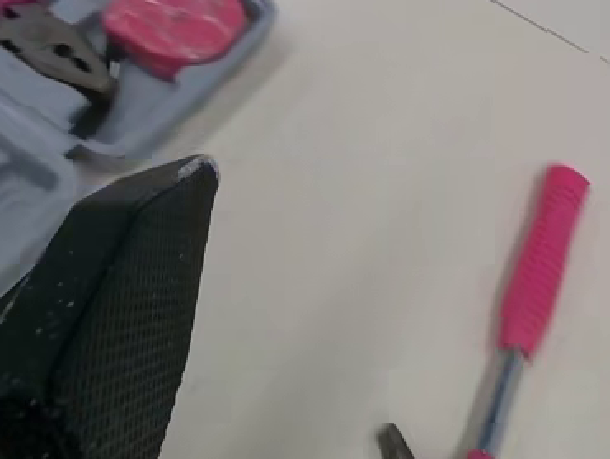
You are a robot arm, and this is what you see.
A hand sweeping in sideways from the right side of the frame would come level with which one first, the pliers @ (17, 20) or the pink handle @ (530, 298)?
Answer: the pink handle
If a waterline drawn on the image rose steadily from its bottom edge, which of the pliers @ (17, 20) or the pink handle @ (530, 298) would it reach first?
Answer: the pink handle
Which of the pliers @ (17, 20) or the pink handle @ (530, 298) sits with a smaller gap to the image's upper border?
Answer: the pliers
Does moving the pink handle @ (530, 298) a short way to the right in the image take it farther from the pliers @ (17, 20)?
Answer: yes
